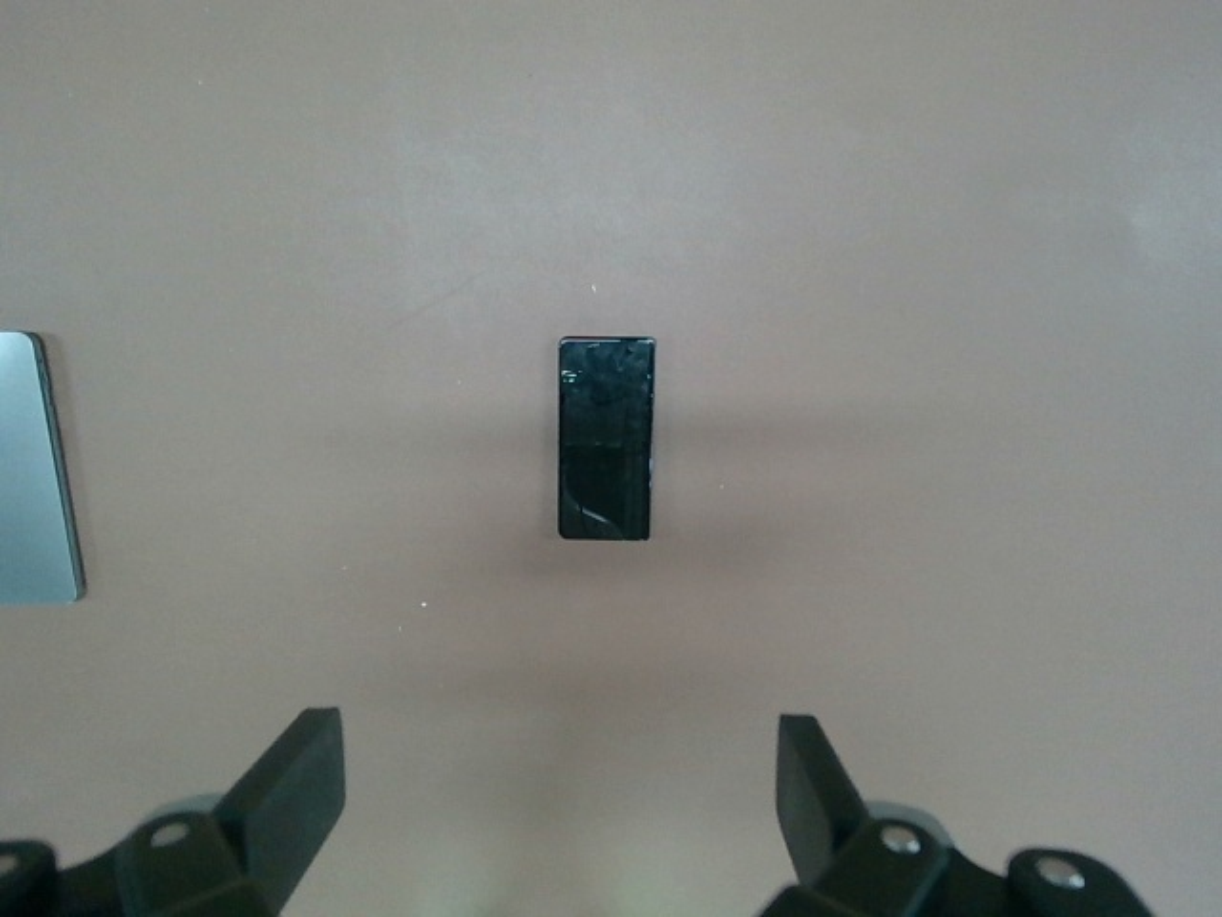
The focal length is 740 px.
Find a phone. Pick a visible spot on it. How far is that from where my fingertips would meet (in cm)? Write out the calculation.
Where the fingertips would meet: at (567, 730), depth ≈ 16.4 cm
Phone: at (41, 553), depth ≈ 57.0 cm
Ahead = object depth − fingertip depth = 57.0 − 16.4 = 40.6 cm
Right of the fingertips ≈ -43.7 cm
Down from the fingertips ≈ 1.2 cm
Total distance = √(ahead² + right² + down²) = √(40.6² + (-43.7)² + 1.2²) = 59.7 cm
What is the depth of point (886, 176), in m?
0.538
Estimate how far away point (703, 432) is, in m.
0.575
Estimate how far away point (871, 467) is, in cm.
58.3
